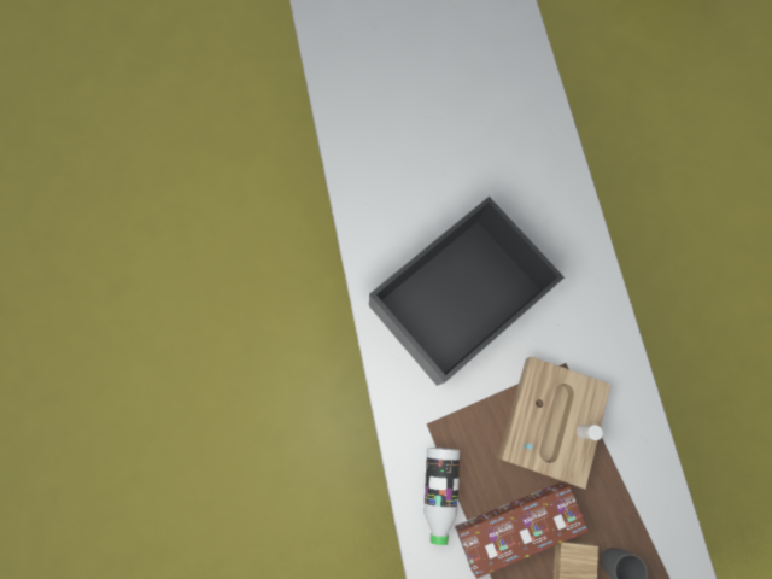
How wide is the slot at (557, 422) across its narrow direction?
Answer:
33 mm
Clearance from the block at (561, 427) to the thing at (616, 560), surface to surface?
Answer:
104 mm
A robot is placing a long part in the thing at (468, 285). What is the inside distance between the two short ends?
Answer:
253 mm
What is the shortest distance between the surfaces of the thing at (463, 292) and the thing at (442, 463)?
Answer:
105 mm
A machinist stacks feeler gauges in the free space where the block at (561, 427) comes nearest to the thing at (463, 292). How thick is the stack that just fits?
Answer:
67 mm
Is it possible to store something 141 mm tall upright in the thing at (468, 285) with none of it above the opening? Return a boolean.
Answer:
false
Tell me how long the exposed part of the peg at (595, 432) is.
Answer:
51 mm
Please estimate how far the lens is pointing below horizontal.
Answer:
77 degrees
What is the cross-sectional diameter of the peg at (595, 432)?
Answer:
23 mm
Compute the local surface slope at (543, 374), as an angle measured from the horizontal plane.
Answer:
0 degrees
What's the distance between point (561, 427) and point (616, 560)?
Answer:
215 mm
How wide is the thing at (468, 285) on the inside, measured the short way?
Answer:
172 mm
